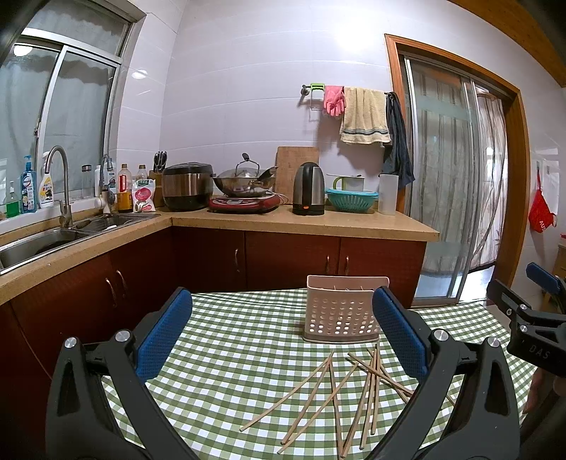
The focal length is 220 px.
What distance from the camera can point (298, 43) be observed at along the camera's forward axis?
109.3cm

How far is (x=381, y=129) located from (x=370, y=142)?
0.106m

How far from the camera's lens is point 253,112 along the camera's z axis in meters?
1.262

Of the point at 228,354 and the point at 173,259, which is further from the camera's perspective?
the point at 173,259

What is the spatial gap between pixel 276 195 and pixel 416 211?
3.664 feet

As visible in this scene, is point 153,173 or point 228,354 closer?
point 228,354

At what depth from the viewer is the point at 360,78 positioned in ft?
3.590

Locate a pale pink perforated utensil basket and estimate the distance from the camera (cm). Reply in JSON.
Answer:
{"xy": [342, 311], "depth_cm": 41.7}

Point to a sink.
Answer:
[42, 241]

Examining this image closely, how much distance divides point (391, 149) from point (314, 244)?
79.4cm

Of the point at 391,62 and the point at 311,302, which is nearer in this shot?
the point at 311,302

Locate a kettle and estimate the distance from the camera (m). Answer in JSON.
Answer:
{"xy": [308, 189], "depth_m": 0.912}

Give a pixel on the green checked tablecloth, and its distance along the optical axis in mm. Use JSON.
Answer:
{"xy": [240, 354], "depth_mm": 400}

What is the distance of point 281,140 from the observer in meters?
1.279

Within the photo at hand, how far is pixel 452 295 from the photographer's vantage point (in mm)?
1420

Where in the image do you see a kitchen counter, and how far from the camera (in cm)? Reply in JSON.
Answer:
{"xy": [300, 221], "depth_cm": 82.3}

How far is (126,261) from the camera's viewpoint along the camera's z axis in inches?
24.31

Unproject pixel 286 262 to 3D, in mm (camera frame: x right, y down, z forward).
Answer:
(13, 132, 841)

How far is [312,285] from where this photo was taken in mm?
467

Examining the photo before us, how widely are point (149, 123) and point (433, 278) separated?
8.505ft

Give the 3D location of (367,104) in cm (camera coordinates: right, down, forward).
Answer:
(49.5, -72.4, 105.3)

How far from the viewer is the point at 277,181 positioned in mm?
1292
